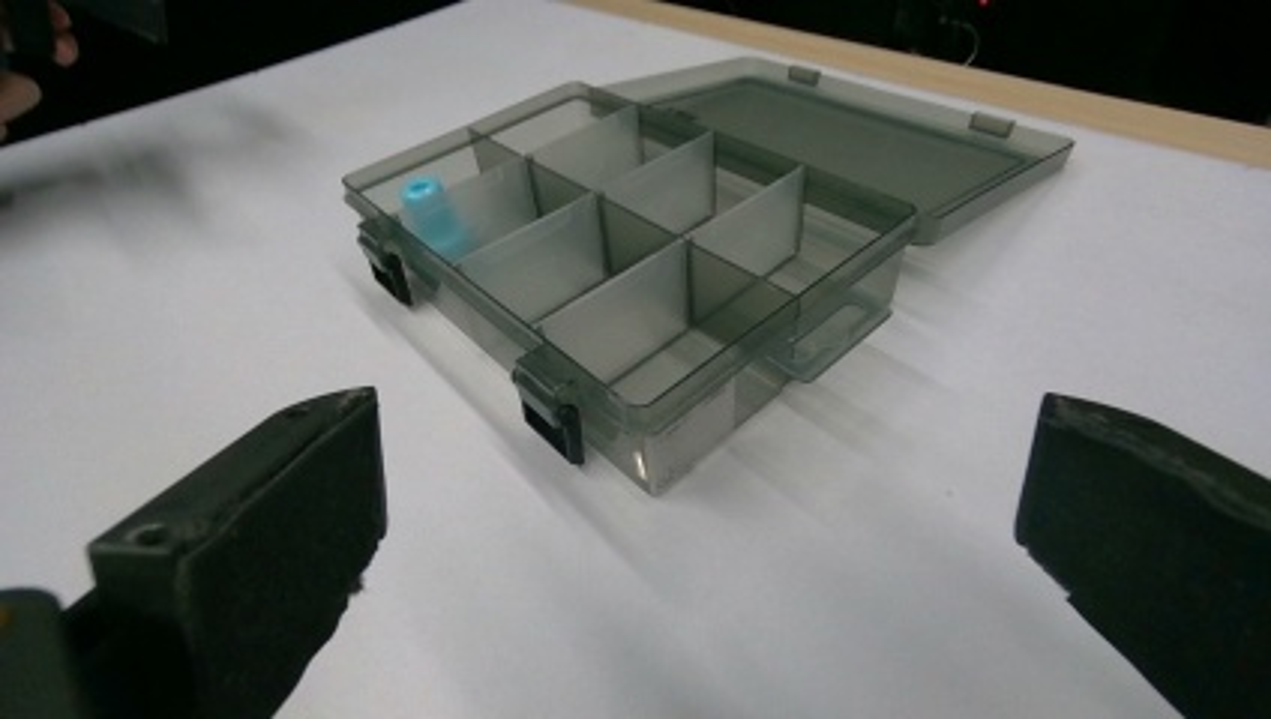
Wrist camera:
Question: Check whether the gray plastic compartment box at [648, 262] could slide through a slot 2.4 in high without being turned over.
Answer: Yes.

